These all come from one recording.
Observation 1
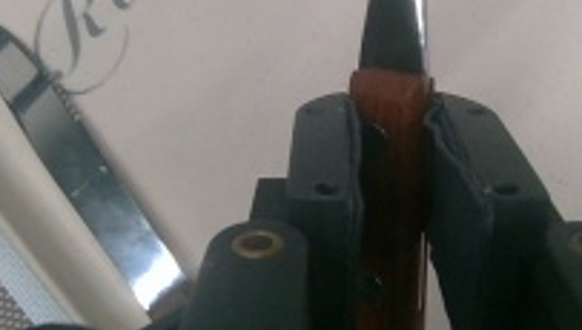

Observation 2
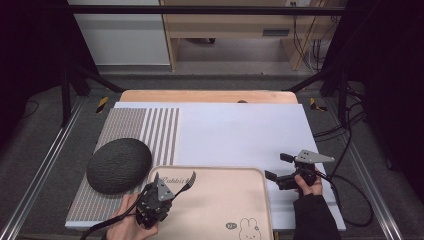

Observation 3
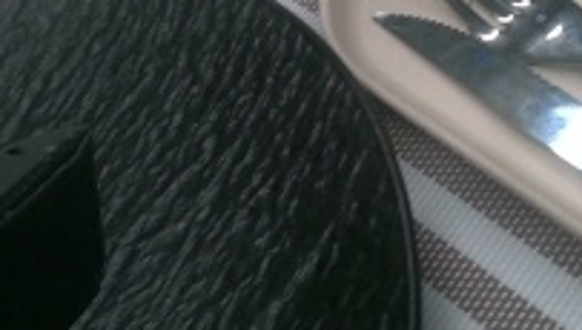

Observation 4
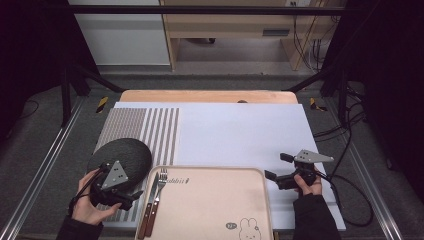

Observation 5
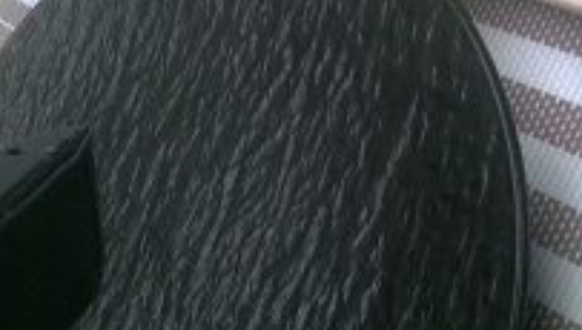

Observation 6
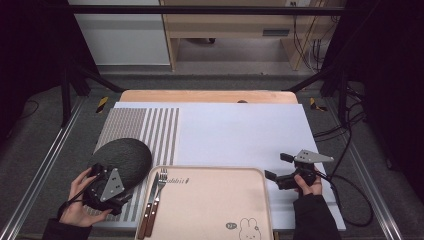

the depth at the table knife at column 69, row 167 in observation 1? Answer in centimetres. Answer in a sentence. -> I'd say 17.7 cm.
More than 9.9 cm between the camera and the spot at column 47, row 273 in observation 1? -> Yes
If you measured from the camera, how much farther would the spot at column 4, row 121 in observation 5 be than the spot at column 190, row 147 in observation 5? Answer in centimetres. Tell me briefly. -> About 3.6 cm further away.
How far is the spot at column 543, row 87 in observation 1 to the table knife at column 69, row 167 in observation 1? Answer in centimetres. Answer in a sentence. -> They're about 12.9 cm apart.
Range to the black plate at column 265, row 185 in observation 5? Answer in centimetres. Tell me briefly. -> Close to 17.6 cm.
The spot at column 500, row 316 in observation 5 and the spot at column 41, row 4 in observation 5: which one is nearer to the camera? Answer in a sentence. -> It looks like the spot at column 500, row 316 in observation 5 is nearer.
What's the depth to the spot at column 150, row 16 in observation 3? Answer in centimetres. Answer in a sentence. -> I'd say 19.2 cm.
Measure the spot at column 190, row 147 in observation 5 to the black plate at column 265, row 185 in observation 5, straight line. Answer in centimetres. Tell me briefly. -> ~3.1 cm
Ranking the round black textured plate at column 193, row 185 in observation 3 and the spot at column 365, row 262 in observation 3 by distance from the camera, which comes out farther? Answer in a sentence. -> The round black textured plate at column 193, row 185 in observation 3 is farther.
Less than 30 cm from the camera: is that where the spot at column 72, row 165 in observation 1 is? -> Yes
